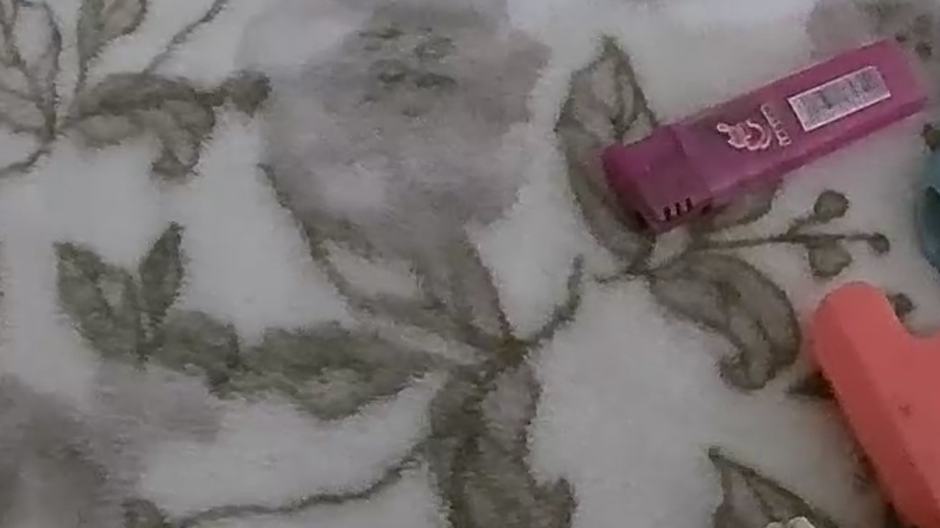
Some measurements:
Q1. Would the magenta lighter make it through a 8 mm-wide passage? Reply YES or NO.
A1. NO

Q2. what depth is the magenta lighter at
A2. ~171 mm

